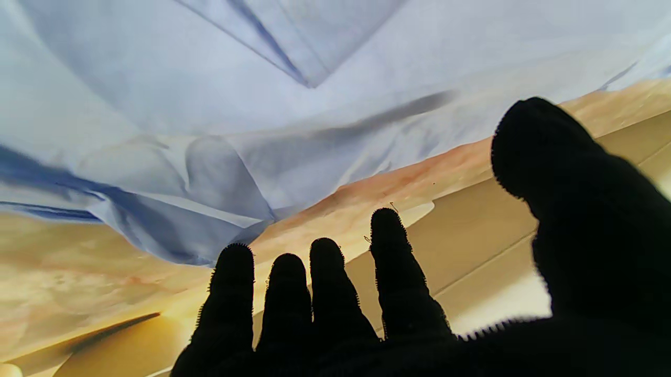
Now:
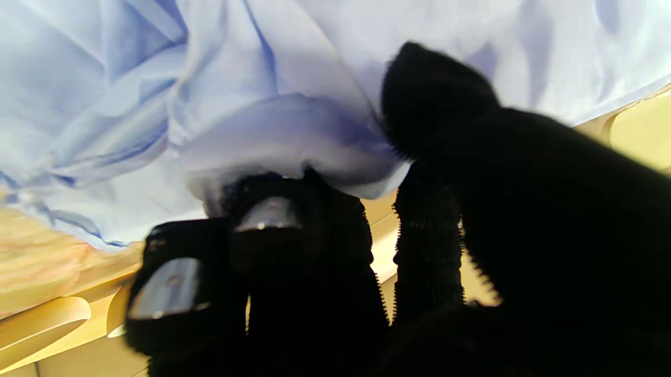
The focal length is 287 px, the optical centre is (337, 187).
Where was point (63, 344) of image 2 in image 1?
out of view
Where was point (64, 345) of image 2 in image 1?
out of view
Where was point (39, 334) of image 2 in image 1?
out of view
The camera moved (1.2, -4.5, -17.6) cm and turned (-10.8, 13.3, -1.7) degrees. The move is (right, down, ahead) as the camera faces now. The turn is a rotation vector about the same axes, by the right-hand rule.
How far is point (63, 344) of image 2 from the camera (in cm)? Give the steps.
Match in image 1: out of view, so can't triangulate
Depth ≈ 33.3 cm
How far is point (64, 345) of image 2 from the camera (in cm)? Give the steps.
Match in image 1: out of view, so can't triangulate
Depth ≈ 33.3 cm
